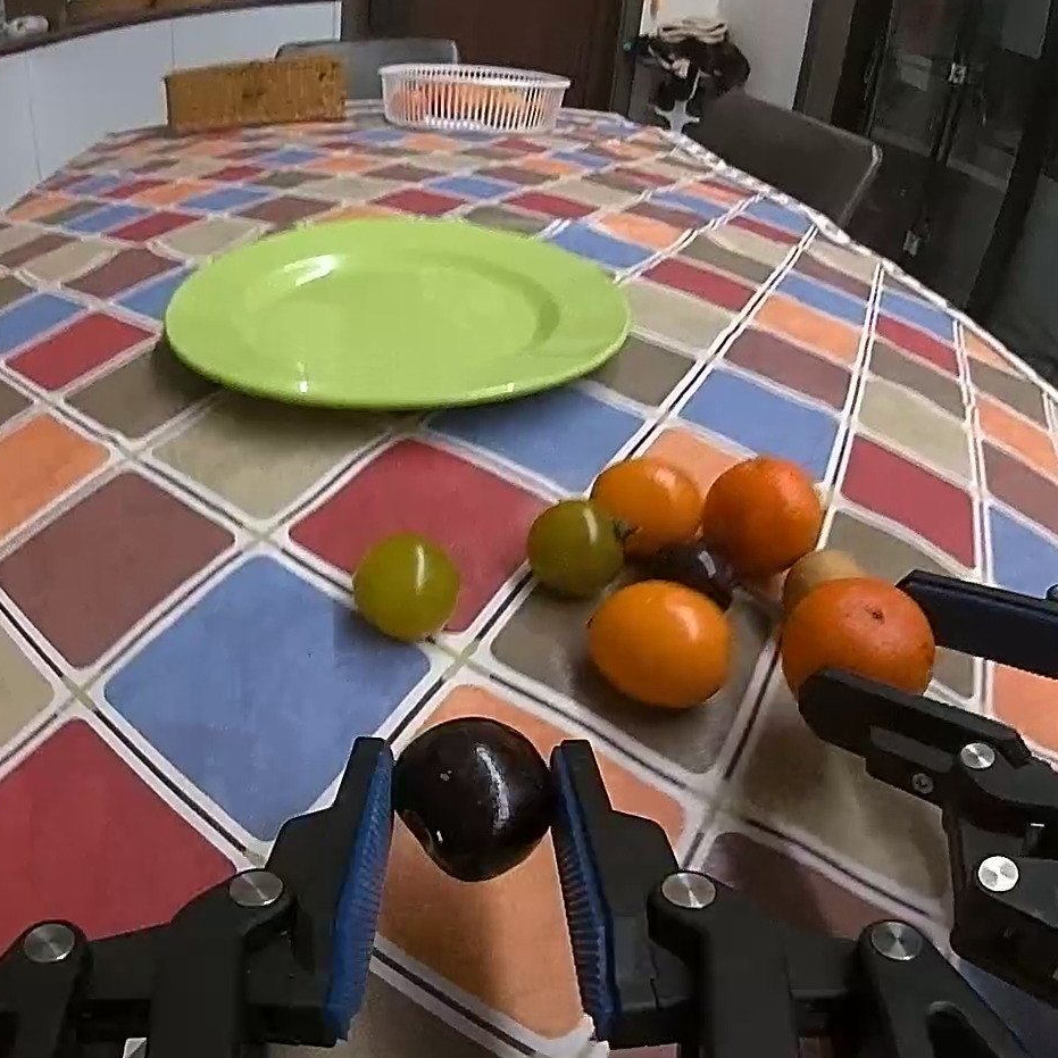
the dark plum/the white basket closer to camera:
the dark plum
closer one (the wicker box, the green plate):
the green plate
